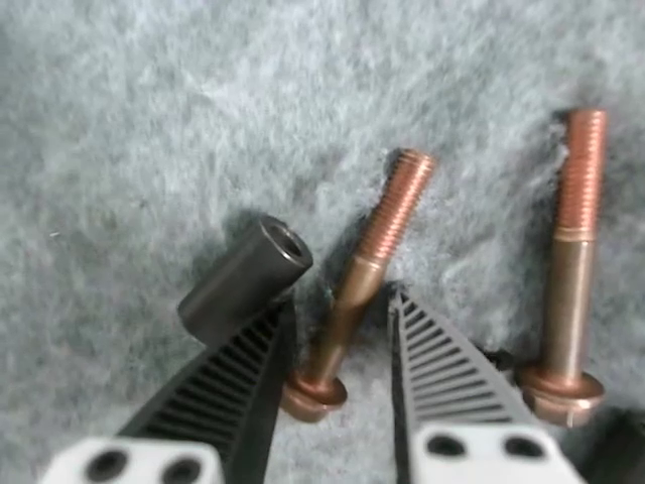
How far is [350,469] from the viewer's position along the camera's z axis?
0.429 feet

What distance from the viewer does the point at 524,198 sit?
11.0 centimetres

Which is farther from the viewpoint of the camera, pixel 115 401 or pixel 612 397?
pixel 115 401

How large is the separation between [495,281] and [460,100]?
0.04 m

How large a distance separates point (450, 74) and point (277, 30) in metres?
0.04

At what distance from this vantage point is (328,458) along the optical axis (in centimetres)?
13.1

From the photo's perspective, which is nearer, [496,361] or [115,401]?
[496,361]

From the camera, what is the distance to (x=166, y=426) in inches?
3.21

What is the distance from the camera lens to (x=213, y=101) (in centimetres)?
11.6

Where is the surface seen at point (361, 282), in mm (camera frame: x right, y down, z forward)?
(9, 10, 112)

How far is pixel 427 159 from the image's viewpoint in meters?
0.11

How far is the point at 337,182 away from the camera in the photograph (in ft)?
0.38

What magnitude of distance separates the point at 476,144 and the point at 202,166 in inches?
2.72

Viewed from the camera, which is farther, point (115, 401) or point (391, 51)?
point (115, 401)

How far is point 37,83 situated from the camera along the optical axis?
121 mm

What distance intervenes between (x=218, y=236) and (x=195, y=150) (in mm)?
23

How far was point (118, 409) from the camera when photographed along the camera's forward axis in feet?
0.45

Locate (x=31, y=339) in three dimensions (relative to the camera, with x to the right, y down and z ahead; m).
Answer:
(-0.087, 0.029, 0.136)

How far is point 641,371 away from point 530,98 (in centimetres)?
7.3

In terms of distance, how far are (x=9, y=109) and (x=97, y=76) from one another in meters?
0.03

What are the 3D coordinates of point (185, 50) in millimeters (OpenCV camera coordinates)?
(-34, -48, 114)
